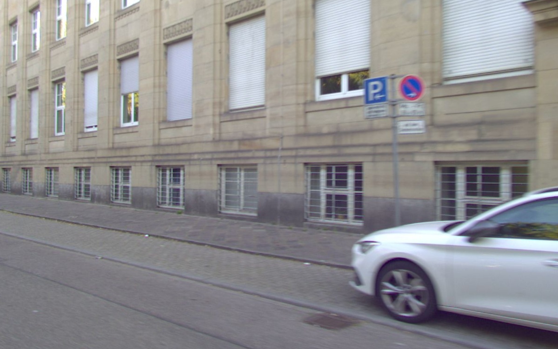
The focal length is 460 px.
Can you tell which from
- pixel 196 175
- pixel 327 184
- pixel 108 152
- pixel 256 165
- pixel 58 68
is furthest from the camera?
pixel 58 68

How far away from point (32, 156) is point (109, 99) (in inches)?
338

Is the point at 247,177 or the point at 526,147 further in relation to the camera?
the point at 247,177

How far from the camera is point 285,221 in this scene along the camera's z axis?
11.7 m

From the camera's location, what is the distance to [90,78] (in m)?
20.1

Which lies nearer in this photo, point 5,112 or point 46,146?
point 46,146

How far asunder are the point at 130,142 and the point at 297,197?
8.60 metres

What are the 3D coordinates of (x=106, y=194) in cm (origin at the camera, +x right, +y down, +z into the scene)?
(-683, 76, 1811)

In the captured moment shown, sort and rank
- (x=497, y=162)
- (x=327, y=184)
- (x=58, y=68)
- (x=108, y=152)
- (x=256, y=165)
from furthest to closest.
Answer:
(x=58, y=68) → (x=108, y=152) → (x=256, y=165) → (x=327, y=184) → (x=497, y=162)

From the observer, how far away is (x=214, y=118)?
1387cm

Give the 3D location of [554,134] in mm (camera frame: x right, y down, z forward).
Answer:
(4518, -647, 7767)

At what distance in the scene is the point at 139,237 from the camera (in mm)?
10834

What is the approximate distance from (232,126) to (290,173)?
9.20ft

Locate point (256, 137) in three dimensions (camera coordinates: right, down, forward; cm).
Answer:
(-61, -100, 1277)

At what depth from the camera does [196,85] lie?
567 inches

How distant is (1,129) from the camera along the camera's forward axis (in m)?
27.1

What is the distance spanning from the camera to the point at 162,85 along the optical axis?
52.4 feet

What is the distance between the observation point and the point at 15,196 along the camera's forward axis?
2503cm

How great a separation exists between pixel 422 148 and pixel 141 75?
436 inches

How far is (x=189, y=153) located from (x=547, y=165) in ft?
32.6

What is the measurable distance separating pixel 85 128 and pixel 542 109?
18.0 meters

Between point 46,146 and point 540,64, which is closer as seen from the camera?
point 540,64

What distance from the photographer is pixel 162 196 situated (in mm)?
16088
